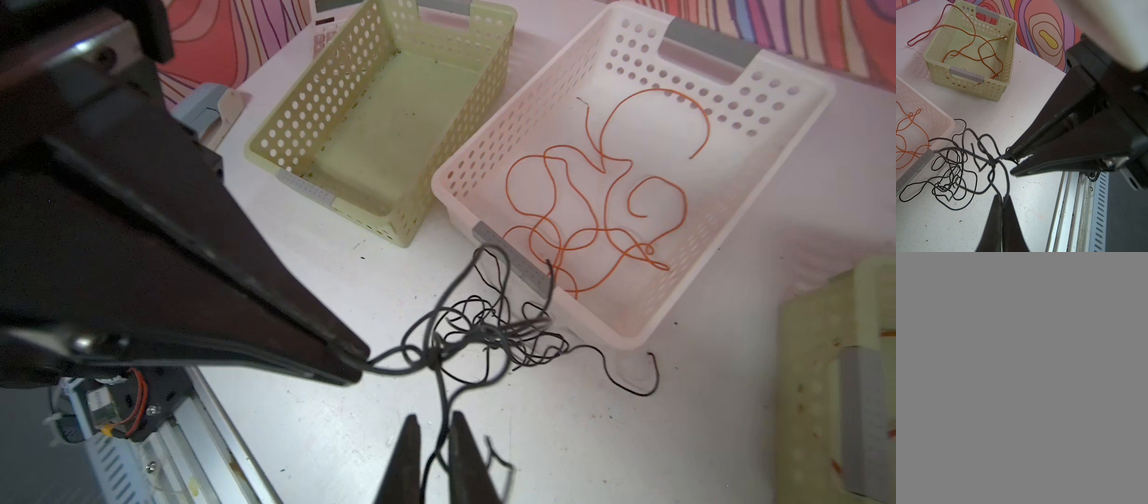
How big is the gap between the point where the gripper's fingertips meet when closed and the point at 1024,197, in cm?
25.8

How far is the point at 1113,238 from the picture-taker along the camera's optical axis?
0.372 meters

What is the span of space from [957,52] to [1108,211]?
0.606 m

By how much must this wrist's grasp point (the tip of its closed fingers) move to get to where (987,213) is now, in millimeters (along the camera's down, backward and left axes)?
(119, -190, 56)

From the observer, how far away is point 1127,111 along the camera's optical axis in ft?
0.257

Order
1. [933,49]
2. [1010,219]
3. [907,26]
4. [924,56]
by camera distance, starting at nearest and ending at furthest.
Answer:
1. [1010,219]
2. [924,56]
3. [933,49]
4. [907,26]

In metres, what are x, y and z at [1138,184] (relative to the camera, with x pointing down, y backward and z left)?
(0.036, -0.108, -0.077)

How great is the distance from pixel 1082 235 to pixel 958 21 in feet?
2.262

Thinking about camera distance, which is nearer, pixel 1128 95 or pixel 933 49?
pixel 1128 95

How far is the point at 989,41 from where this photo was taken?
1.696 feet

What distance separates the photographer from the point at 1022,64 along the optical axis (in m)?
0.532

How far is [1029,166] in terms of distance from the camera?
0.101 metres

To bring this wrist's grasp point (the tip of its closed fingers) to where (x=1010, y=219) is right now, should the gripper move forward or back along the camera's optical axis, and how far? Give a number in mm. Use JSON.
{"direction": "back", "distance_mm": 23}

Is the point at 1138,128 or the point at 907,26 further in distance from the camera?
the point at 907,26

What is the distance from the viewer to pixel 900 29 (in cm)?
39.2

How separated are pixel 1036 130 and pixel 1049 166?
0.028 metres

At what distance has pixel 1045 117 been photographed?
0.100 metres

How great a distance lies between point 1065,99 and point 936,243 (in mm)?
307

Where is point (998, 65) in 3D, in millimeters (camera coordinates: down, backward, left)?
(-198, -480, 83)

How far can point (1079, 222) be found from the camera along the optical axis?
0.357 m

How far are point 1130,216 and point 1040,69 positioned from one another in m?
0.494

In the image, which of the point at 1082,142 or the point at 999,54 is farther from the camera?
the point at 999,54

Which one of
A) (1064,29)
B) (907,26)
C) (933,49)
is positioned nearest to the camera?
(933,49)

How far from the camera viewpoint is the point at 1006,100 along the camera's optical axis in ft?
1.409

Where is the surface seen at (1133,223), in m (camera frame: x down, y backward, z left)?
(0.233, -0.411, -0.280)

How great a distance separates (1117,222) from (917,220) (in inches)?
18.05

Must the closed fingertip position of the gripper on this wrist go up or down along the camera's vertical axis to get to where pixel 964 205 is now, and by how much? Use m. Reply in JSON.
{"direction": "down", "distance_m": 0.101}
